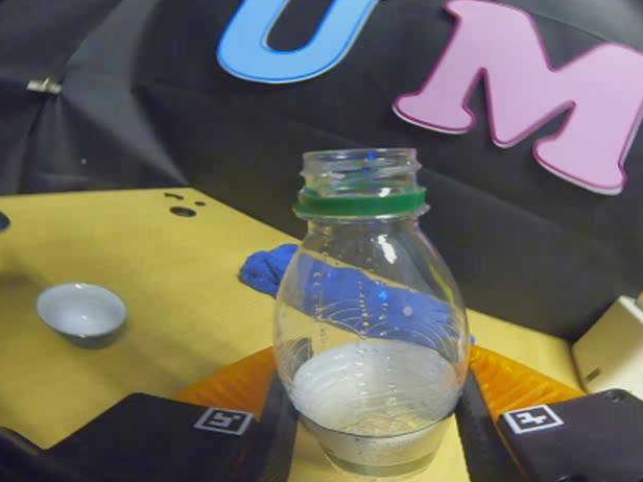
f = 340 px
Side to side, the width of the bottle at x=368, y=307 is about 6cm.
